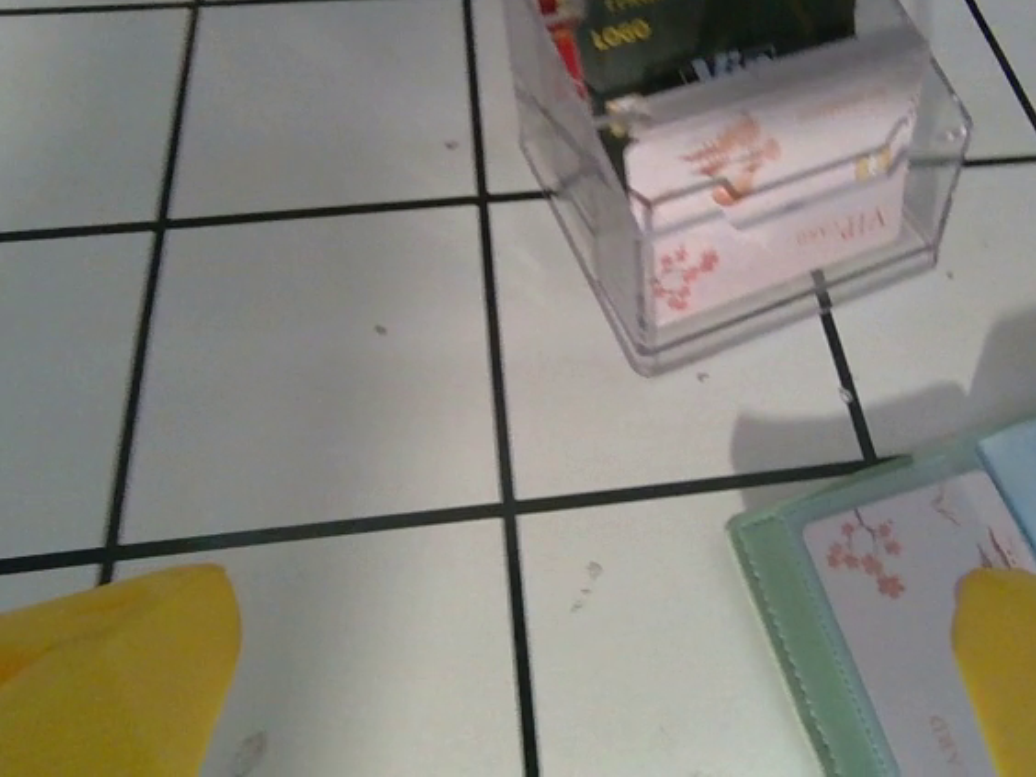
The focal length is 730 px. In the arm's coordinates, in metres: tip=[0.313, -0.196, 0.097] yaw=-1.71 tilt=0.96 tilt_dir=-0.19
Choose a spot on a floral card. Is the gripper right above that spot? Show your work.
Floral card: at (900, 603)
Going straight down, the gripper lands at: (565, 661)
Offset right in the image: about 0.080 m
Offset up in the image: about 0.012 m
Image right, in the arm's axes = (cos(yaw), sin(yaw)) = (cos(-1.71), sin(-1.71)) = (-0.139, -0.990)
Image up, in the arm's axes = (-sin(yaw), cos(yaw)) = (0.990, -0.139)
Move = offset right * image right + offset up * image up = 0.080 * (-0.139, -0.990) + 0.012 * (0.990, -0.139) = (0.001, -0.081) m
Goal = tip + move = (0.313, -0.196) + (0.001, -0.081) = (0.314, -0.277) m
Distance to move = sqrt(0.001^2 + (-0.081)^2) = 0.081 m
Lined up (within 0.02 m)? 0.081 >= 0.02, so no
